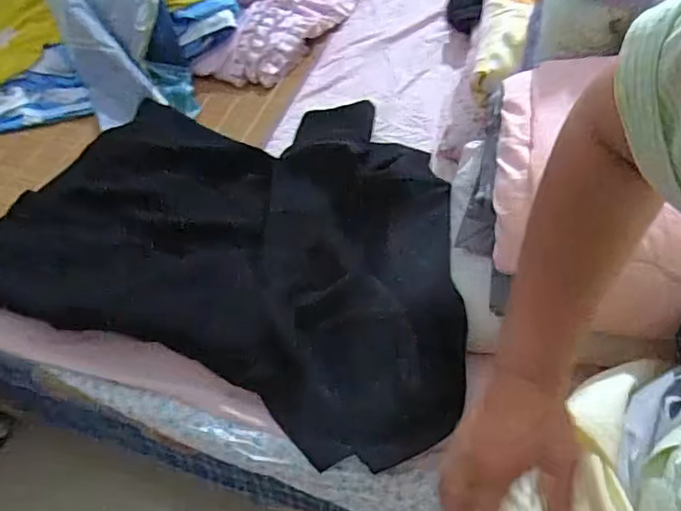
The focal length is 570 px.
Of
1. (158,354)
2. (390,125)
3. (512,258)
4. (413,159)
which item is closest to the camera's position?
(512,258)

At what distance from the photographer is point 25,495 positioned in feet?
3.403

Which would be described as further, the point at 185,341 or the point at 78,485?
the point at 78,485

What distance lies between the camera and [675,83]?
28.0 centimetres

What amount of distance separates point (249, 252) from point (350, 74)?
0.439 m

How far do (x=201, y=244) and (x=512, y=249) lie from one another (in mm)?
385

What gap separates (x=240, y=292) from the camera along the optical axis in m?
0.693

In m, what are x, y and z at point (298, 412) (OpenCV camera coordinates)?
(-0.047, 0.174, 0.630)

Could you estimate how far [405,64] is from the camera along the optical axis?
3.307 feet

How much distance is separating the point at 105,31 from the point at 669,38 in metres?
0.876

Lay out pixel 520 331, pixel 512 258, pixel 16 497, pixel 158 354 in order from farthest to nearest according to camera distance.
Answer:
pixel 16 497, pixel 158 354, pixel 512 258, pixel 520 331

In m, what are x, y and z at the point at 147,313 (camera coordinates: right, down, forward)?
(-0.238, 0.071, 0.695)

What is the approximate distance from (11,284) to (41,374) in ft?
0.437

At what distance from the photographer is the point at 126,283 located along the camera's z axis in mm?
720

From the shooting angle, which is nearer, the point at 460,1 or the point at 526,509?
the point at 526,509

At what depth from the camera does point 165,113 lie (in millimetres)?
905

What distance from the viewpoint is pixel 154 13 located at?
0.937 meters

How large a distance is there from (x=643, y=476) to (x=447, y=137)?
55.6cm

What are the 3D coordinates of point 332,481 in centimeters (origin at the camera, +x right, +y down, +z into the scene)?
(-0.8, 24.2, 60.8)

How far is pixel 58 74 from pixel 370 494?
85.4 cm

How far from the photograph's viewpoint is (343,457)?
603mm

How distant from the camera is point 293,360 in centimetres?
65.0

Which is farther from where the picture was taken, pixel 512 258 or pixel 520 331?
pixel 512 258
